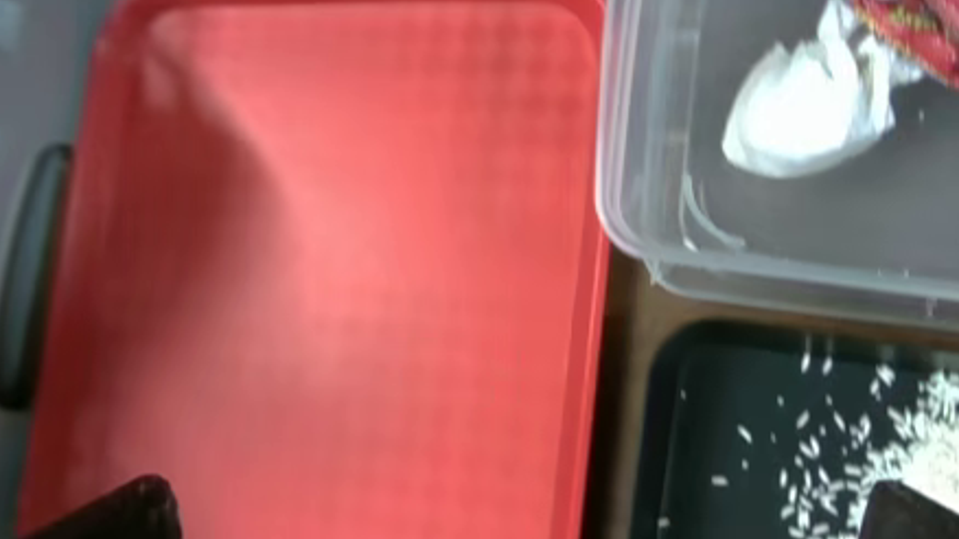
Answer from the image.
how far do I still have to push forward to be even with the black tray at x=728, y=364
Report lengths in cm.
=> 18.2
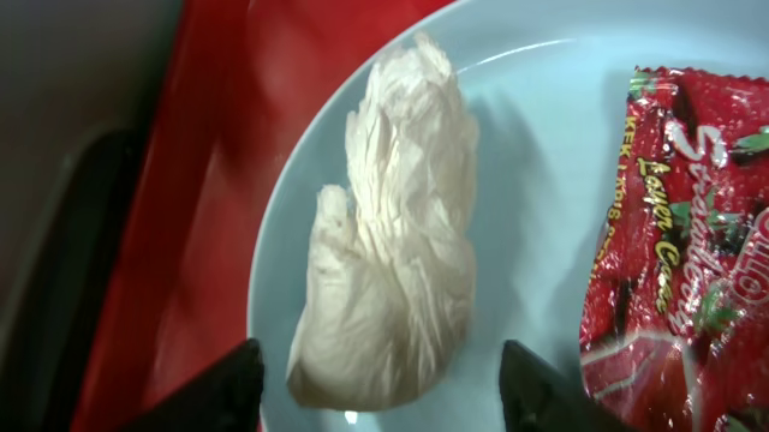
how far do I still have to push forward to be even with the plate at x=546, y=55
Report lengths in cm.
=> 3.8
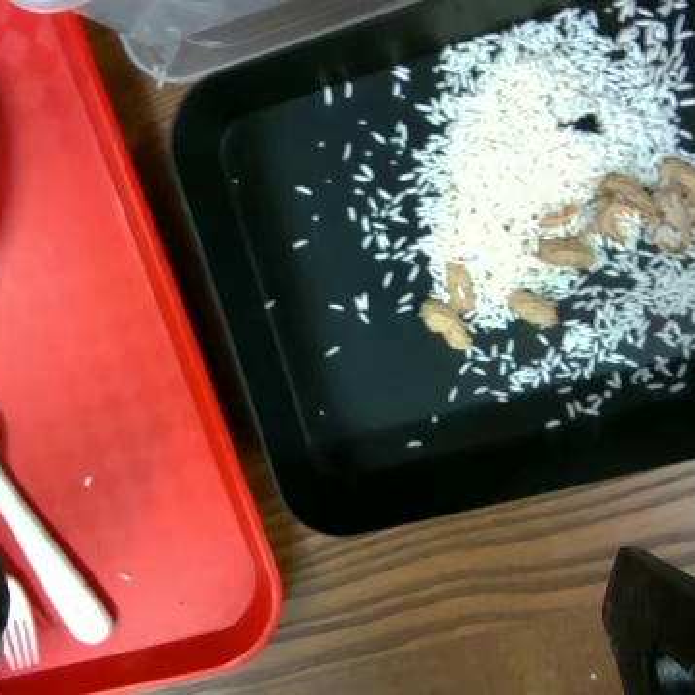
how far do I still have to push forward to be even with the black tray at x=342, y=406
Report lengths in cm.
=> 17.5
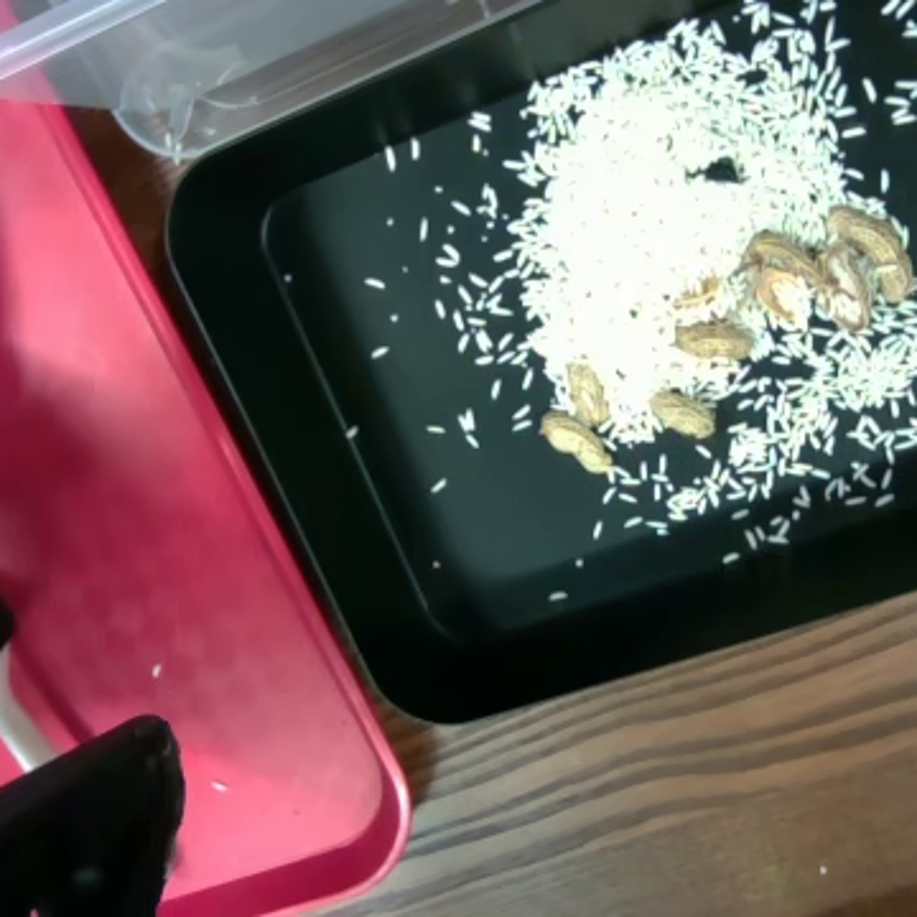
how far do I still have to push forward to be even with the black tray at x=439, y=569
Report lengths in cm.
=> 17.7
